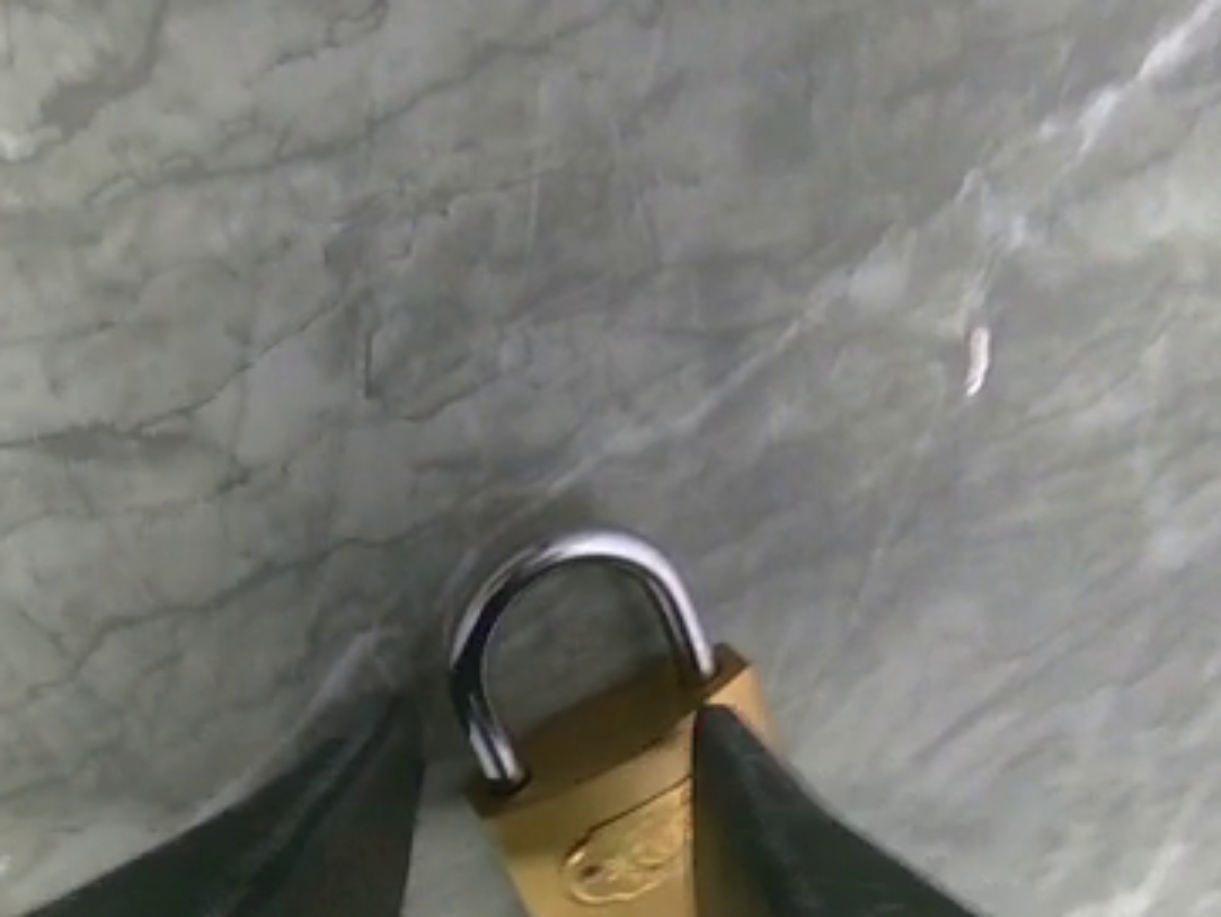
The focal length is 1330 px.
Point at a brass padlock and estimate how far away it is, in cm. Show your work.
Position in the image: (590, 800)
Opposite edges: (479, 807), (751, 671)
Size in pixels = √((751 − 479)² + (807 − 671)²) = 304 px
Physical size ≈ 3.6 cm
Depth = focal length × physical size ÷ size in pixels = 1330 × 3.6 ÷ 304 = 15.8 cm
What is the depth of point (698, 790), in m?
0.132
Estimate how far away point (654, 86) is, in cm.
13.6
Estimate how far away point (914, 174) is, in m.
0.154
